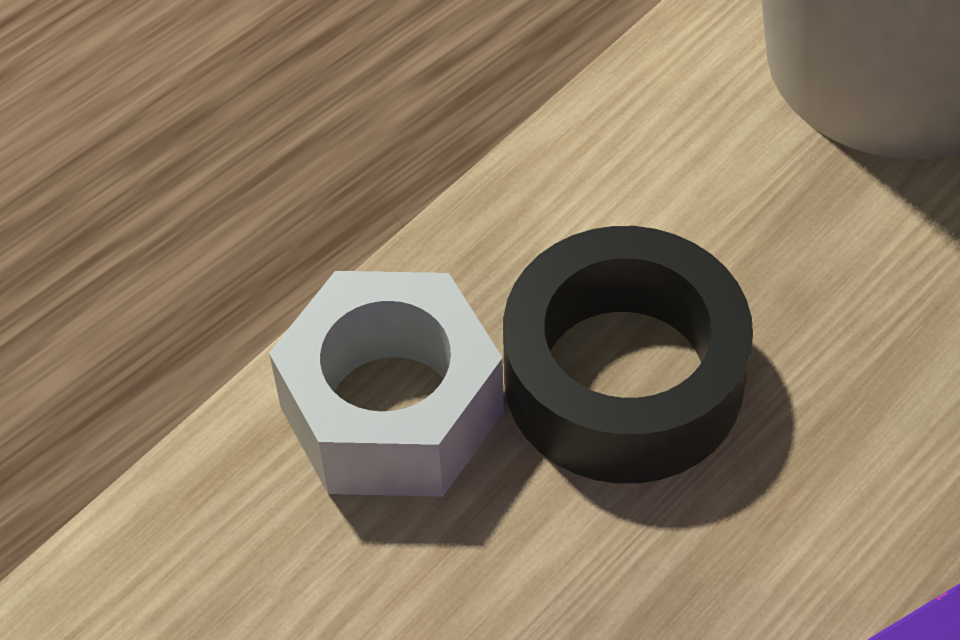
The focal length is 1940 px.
- What depth does the camera see the nut @ (x=372, y=332) at? Answer in cm. No need to be exact. Format: JSON
- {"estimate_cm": 38}
- Say the depth of point (x=405, y=355). Answer in cm. No need to be exact. Format: JSON
- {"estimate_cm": 39}
- In this picture, how far from the camera is point (x=299, y=231)? Answer in cm. No need to be exact. Format: JSON
- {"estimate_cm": 41}
- Compute the depth of point (x=125, y=89) in camera coordinates. Answer in cm. No need to be exact. Format: JSON
- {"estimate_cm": 43}
- Looking at this photo, what's the depth of point (x=913, y=89)? Answer in cm. No need to be exact. Format: JSON
- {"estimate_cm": 39}
- Can you tell how far point (x=530, y=377) is from the camera? Answer in cm. No need to be exact. Format: JSON
- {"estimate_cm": 37}
- camera to point (x=600, y=215) distance pls
Answer in cm. No need to be exact. Format: JSON
- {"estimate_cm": 41}
- Is distance camera to point (x=342, y=428) smaller than 10cm? Format: JSON
- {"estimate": false}
